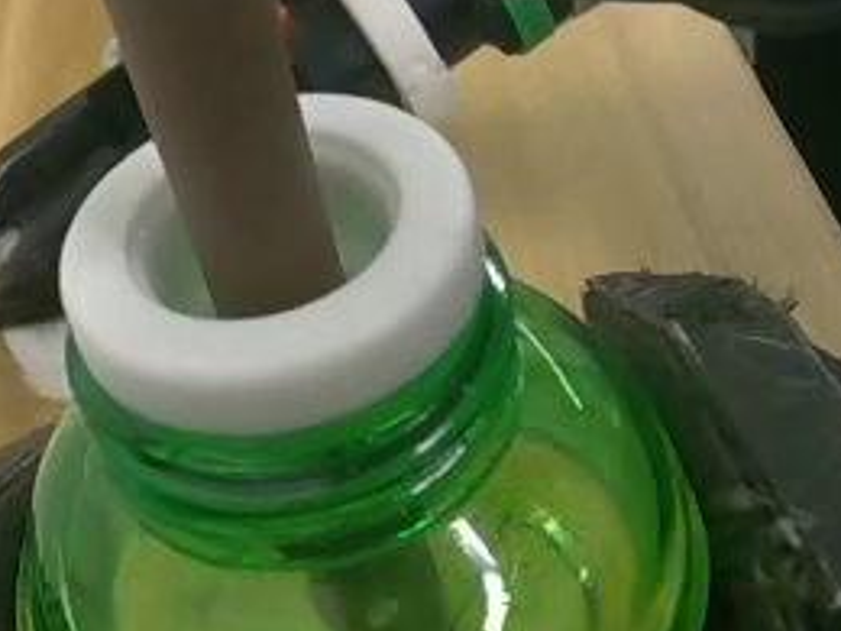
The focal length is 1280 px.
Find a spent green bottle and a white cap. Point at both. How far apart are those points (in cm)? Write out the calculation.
Spent green bottle: pixel (367, 567), depth ≈ 7.1 cm
White cap: pixel (189, 370), depth ≈ 6.4 cm
Difference across the image ≈ 1.5 cm
Depth difference = 7.1 − 6.4 = 0.7 cm
Total distance = √(difference across the image² + depth difference²) = √(1.5² + 0.7²) = 1.7 cm
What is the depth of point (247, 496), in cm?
6.7
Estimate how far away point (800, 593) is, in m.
0.06
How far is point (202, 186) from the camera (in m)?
0.07
